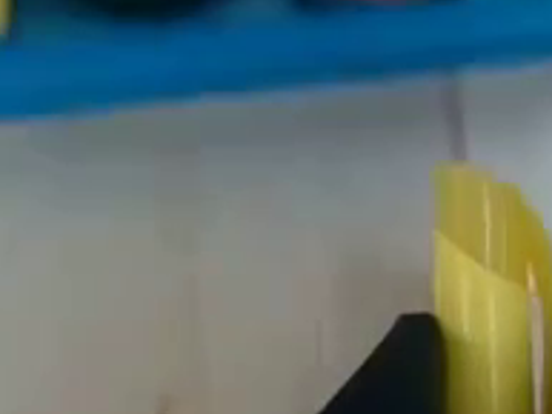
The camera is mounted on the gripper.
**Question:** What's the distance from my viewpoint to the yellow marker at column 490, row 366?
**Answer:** 9.6 centimeters

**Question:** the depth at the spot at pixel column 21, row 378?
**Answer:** 14.6 centimeters

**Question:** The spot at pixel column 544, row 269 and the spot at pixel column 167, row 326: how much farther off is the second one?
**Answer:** 4.3 centimeters

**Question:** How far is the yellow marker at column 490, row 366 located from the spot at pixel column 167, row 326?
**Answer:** 6.2 centimeters

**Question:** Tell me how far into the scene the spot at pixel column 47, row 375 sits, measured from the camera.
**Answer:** 14.5 centimeters

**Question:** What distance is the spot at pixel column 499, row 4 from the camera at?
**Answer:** 13.4 centimeters

